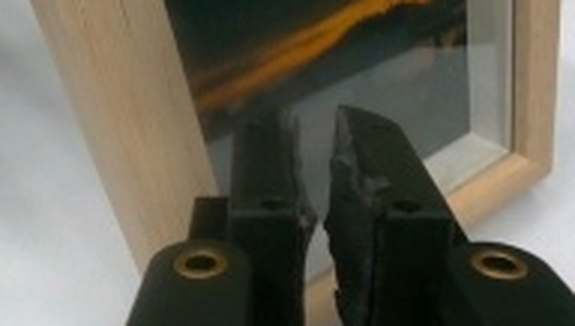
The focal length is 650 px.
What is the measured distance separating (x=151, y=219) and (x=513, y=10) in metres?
0.109

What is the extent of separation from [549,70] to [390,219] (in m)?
0.118

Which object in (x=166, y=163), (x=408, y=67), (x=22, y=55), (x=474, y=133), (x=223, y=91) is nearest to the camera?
(x=166, y=163)

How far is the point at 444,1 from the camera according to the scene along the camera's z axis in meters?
0.156

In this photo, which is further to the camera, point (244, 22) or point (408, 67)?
point (408, 67)

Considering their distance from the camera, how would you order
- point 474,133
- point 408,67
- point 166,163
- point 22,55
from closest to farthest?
point 166,163, point 408,67, point 474,133, point 22,55

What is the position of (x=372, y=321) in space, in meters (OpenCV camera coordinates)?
(0.010, 0.019, 0.081)

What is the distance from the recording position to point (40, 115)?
0.212 metres

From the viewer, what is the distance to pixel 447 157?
0.576 ft

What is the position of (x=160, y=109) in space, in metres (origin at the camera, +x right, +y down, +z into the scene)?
(-0.022, -0.009, 0.113)

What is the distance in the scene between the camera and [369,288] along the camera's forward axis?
0.263 feet

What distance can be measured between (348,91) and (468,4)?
0.139 ft

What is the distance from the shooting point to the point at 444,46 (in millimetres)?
162

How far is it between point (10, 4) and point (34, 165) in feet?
0.262

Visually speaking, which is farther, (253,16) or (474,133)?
(474,133)

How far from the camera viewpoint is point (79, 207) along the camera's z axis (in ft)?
0.632

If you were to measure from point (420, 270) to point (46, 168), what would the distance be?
0.152 meters

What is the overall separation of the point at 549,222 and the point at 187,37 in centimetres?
13.4

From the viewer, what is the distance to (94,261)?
0.183m

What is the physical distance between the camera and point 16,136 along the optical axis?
206 millimetres

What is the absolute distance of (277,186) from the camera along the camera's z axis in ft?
0.266

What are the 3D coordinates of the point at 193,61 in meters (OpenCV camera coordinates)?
(-0.017, -0.019, 0.119)

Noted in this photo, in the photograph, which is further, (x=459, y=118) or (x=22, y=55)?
(x=22, y=55)
